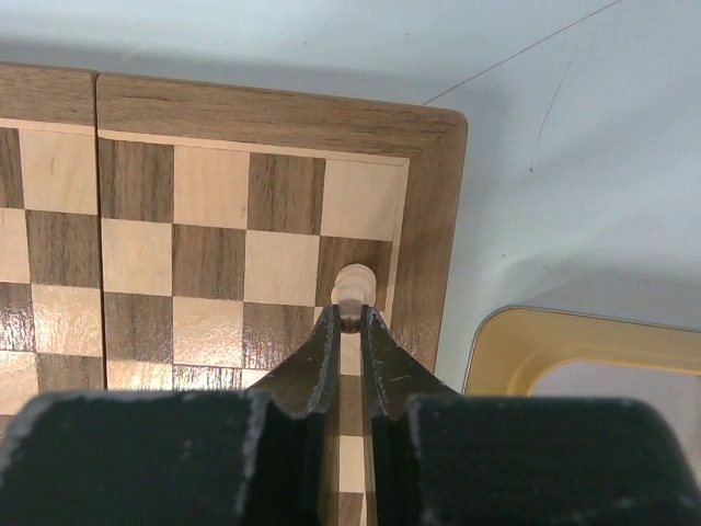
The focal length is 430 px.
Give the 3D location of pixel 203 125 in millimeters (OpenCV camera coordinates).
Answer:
(-58, -53, 162)

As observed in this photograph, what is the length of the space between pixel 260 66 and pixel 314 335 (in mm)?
128

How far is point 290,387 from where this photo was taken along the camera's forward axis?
0.258 ft

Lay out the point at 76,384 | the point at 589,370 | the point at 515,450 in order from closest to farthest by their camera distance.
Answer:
the point at 515,450 < the point at 76,384 < the point at 589,370

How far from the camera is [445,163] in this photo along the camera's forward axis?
0.170m

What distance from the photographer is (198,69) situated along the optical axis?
0.181 metres

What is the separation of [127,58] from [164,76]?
0.054 feet

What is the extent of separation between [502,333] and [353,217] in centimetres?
8.6

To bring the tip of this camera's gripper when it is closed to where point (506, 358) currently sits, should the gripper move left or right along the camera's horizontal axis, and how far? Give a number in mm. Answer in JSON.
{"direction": "right", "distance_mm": 64}

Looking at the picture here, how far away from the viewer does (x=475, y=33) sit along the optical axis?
0.596 feet

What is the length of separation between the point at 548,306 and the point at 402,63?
134 millimetres

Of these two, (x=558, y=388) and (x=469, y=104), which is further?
(x=558, y=388)

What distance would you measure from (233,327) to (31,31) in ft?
0.484

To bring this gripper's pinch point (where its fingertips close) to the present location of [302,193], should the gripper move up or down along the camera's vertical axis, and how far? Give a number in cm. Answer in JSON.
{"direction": "up", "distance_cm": 4.5}

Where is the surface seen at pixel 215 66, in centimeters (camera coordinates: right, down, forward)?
(-5.9, -8.4, 18.1)

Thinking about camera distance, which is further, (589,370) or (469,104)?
(589,370)

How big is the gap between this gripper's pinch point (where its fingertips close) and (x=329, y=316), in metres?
0.022

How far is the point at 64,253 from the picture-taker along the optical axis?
0.560ft

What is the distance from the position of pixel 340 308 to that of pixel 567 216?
0.409 ft

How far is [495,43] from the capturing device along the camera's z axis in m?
0.183

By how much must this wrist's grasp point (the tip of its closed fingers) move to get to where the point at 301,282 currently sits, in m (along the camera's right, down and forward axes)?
(-0.021, -0.010, 0.028)

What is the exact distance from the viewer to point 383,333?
112 millimetres

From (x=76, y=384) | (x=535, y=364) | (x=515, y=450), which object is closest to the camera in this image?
(x=515, y=450)

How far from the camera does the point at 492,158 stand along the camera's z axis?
19.4cm

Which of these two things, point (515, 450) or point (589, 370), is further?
point (589, 370)

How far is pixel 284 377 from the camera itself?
0.085 m

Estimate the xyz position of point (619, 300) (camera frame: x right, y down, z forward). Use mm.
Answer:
(132, 18, 212)
